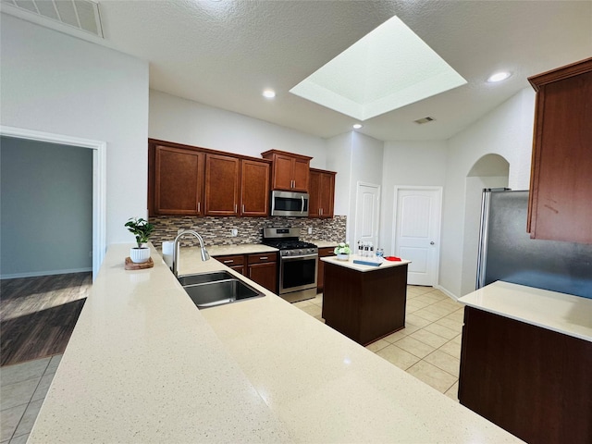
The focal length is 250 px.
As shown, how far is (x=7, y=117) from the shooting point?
2.02m

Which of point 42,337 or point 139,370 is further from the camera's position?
point 42,337

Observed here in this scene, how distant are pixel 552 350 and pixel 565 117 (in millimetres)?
1322

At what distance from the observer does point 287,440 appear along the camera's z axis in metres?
0.40

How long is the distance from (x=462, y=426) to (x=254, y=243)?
12.2ft

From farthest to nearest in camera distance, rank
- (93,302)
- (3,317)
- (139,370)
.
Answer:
1. (3,317)
2. (93,302)
3. (139,370)

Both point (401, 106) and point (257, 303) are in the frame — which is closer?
point (257, 303)

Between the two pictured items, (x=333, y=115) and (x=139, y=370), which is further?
(x=333, y=115)

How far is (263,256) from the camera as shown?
3625 millimetres

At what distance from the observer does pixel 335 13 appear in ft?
6.22

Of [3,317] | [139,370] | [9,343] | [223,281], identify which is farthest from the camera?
[3,317]

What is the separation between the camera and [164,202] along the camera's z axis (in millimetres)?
3121

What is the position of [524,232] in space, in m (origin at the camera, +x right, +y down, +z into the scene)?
(1.92, 0.09, 2.07)

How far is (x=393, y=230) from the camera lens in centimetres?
529

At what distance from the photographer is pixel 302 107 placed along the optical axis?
3639mm

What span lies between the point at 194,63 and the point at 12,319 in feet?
12.4

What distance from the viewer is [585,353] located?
4.28ft

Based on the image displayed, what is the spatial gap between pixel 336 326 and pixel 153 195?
2.75m

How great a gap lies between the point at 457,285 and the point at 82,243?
762 cm

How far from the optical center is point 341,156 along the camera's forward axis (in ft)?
16.0

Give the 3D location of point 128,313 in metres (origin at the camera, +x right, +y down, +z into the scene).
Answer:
(-0.64, 0.35, 0.94)

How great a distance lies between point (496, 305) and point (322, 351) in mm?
1405

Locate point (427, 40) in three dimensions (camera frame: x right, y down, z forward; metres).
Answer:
(1.16, -1.60, 2.17)
